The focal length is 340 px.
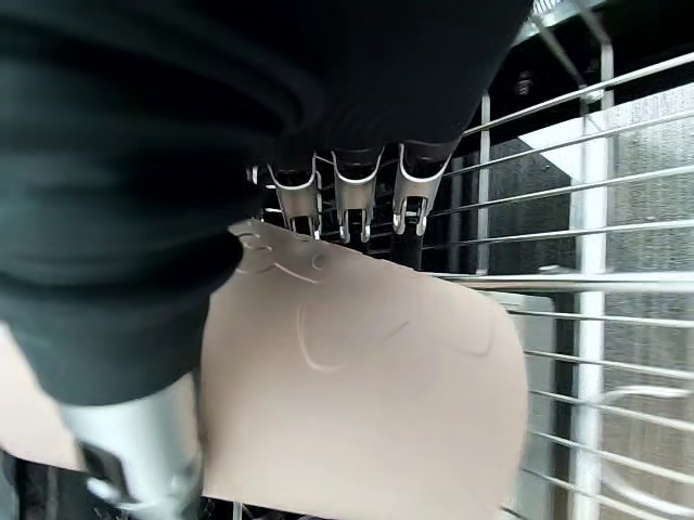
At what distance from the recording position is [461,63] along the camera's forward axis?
0.222ft

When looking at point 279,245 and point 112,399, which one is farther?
point 279,245

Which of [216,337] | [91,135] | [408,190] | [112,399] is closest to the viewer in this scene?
[91,135]

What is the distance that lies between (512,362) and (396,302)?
46 millimetres

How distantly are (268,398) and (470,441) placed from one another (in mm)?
64

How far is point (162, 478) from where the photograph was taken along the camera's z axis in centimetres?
8.0

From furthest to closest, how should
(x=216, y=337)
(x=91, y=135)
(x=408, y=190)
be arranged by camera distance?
(x=408, y=190) → (x=216, y=337) → (x=91, y=135)

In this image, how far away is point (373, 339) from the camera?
0.110m

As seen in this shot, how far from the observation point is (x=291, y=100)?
6.4 centimetres

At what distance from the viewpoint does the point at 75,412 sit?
6.9 centimetres

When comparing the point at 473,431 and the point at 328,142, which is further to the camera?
the point at 473,431

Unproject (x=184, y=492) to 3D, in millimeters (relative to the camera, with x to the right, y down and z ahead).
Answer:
(-36, 53, 85)

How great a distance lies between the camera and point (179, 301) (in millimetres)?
63

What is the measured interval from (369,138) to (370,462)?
3.57 inches

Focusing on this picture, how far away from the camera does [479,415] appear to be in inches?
4.38

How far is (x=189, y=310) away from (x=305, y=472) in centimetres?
6.4

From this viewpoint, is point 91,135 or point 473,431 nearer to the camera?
point 91,135

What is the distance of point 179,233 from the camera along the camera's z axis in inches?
2.21

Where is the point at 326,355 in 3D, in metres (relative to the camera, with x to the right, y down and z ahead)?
(-0.001, 0.024, 0.105)

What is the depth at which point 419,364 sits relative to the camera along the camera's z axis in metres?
0.111

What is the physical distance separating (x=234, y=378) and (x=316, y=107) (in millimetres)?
75

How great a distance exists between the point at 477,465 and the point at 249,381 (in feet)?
0.242

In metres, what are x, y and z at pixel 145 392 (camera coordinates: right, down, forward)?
(-0.037, 0.023, 0.070)
